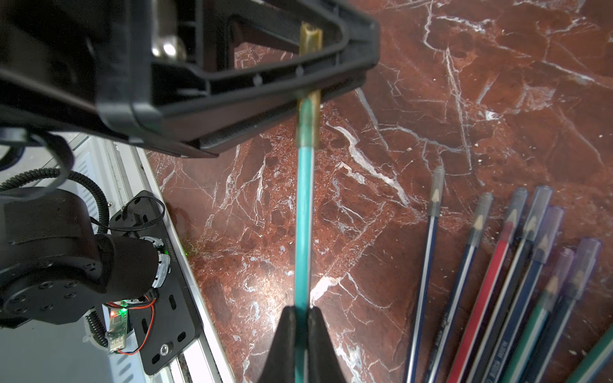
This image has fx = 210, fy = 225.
Operator: Tell me if the teal pencil seen at [303, 215] is farther away than point [426, 215]. (yes/no)
Robot: no
Operator: The cap seen at [308, 126]: less than 20 cm from camera? (yes/no)
Robot: yes
Operator: Not the pixel distance, the real one: how far is the cap seen at [308, 126] from the teal pencil seen at [303, 215] (centimetres)? No need to be exact.
Robot: That's roughly 3 cm.
Operator: Estimate the distance between the camera and point [315, 229]. Measure in centimetres. No need to be exact.
Robot: Estimated at 23 cm.
Operator: Estimate the camera's range to point [171, 209]. Measure in centimetres. No need to be exact.
Robot: About 29 cm from the camera.
Operator: Camera distance of point [228, 254] (centimetres)? No need to be exact.
Robot: I'd estimate 25 cm.
Operator: Tell me the distance from the viewpoint to point [518, 13]. Measure in centimetres. No need to be exact.
Robot: The depth is 23 cm.
Operator: Which one's nearer, point [135, 124] or point [169, 219]?
Robot: Should be point [135, 124].
